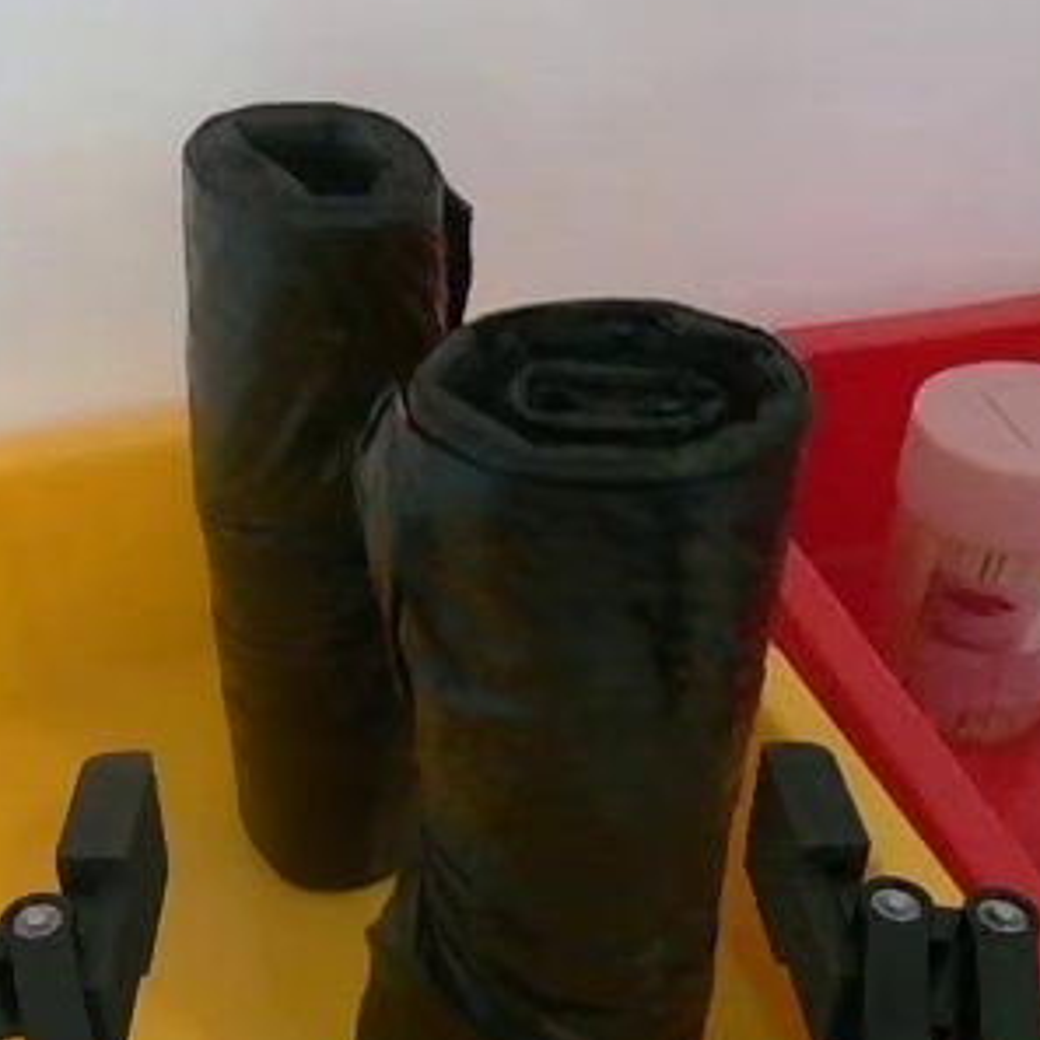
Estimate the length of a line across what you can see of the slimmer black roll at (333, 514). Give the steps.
True size ≈ 16.6 cm
Endpoints: (323, 108), (344, 889)
Size in the image = √((344 − 323)² + (889 − 108)²) = 781 px
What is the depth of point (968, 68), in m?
0.37
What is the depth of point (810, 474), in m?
0.40
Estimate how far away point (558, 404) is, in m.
0.17
